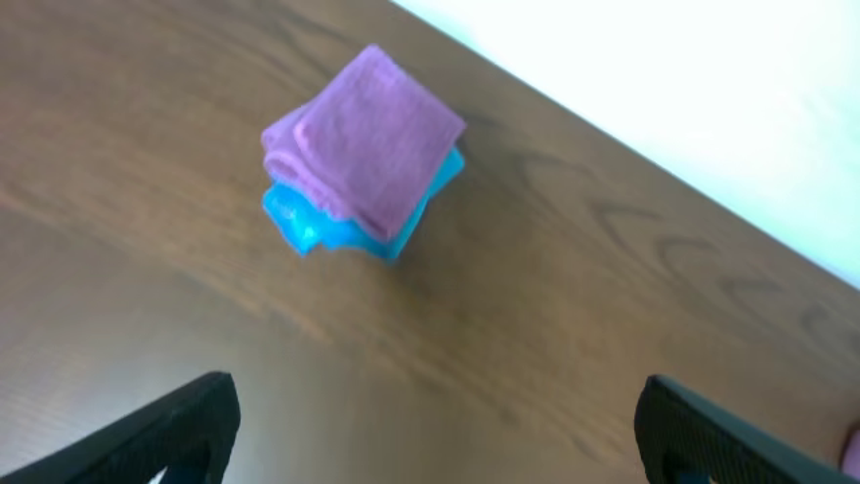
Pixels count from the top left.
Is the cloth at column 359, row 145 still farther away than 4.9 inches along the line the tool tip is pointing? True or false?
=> True
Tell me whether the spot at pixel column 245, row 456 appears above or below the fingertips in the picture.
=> Below
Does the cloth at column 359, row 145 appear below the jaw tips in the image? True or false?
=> False
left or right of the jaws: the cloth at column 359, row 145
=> Left
